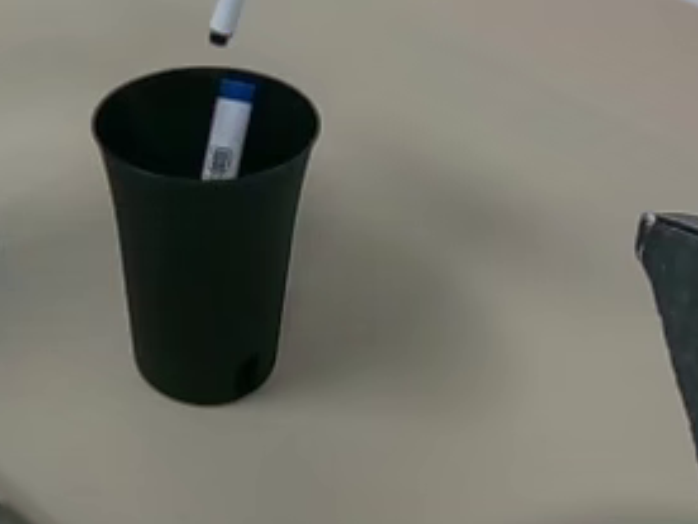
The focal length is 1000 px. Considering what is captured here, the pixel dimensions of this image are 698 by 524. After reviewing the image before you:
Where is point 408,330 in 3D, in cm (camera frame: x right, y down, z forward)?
(2.4, 2.8, 43.1)

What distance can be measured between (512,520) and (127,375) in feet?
0.495

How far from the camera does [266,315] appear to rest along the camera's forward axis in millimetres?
376

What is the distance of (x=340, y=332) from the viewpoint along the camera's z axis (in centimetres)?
42.5

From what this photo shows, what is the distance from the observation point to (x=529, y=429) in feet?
1.293

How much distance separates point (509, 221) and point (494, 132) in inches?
3.44

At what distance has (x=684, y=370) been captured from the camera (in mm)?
102

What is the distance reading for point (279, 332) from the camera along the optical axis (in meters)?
0.398

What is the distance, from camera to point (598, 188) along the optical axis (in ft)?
1.741

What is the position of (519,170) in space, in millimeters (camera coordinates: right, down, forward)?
(88, -49, 538)

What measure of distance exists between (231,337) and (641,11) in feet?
1.514

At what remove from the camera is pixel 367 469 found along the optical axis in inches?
14.65

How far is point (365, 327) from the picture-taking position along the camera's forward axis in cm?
42.9

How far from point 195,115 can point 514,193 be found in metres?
0.197

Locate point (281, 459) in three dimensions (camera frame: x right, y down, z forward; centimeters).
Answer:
(-2.5, 7.1, 37.1)

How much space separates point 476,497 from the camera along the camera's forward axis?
36.7cm
